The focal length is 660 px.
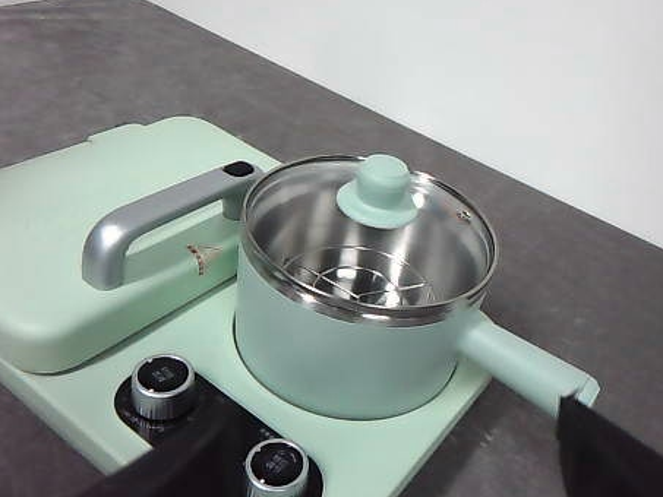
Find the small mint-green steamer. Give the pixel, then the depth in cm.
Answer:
(341, 332), 35.3 cm

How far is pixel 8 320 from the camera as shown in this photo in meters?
0.385

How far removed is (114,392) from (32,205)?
0.156 meters

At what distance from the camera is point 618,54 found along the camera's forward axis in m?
0.677

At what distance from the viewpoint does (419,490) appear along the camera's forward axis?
1.400ft

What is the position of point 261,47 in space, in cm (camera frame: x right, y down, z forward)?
(-10.0, -29.0, 97.4)

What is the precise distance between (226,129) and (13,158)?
218mm

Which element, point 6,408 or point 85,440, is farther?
point 6,408

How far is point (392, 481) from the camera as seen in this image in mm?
365

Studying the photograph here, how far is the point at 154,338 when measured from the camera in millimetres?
427

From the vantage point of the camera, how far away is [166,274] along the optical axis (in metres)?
0.433

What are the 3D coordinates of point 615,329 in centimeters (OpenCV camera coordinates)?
(26.1, 7.5, 58.6)

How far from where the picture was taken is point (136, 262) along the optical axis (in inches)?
16.49

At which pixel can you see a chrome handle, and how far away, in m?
(151, 219), 0.412 m

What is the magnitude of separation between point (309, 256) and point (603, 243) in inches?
15.86

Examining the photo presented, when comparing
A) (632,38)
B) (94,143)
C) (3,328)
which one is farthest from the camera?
(632,38)

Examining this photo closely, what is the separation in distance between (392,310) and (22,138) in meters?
0.503

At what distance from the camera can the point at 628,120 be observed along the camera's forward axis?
69.5 centimetres

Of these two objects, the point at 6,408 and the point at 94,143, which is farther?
the point at 94,143
